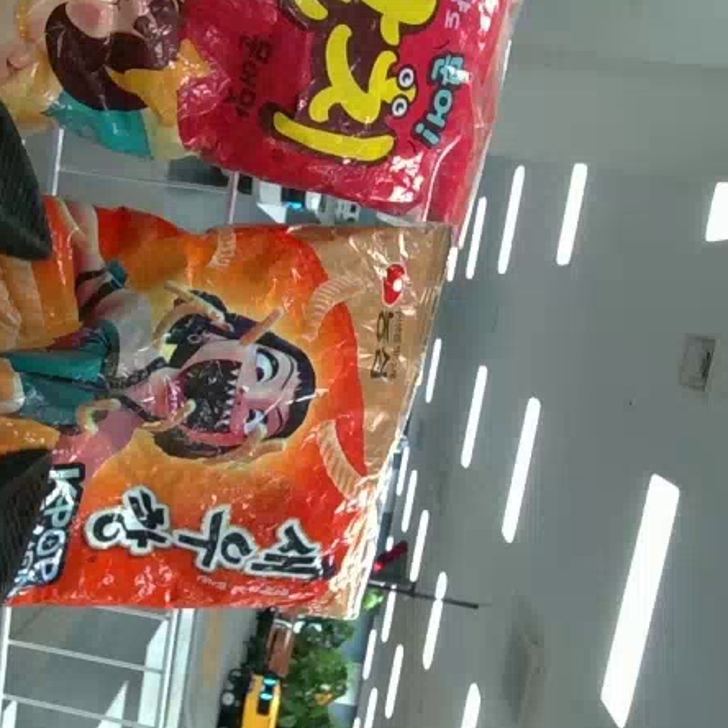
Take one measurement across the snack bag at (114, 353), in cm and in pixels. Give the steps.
True size ≈ 13.2 cm
Edges: (96, 604), (125, 210)
Size in the image = √((125 − 96)² + (604 − 210)²) = 395 px
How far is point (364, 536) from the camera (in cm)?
22.8
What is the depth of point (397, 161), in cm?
21.7
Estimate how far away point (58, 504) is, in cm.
20.1
